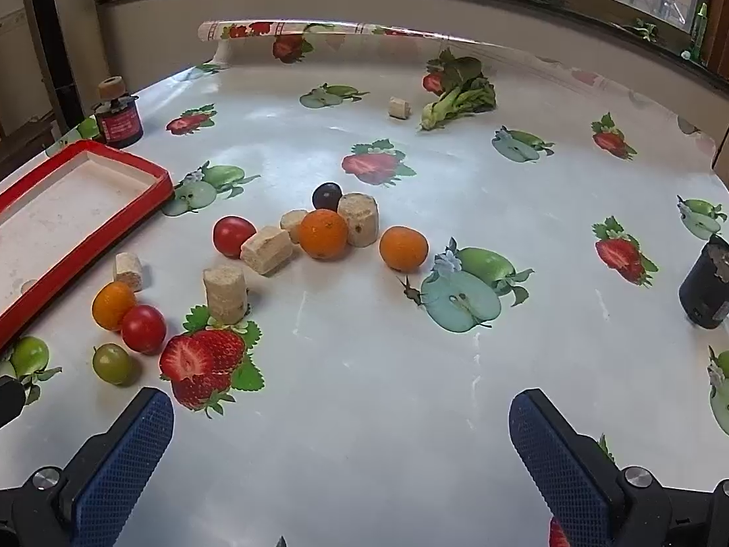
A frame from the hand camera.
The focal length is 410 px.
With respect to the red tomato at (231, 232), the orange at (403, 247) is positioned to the right in the frame.
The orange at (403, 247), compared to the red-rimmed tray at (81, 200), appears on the right side in the image.
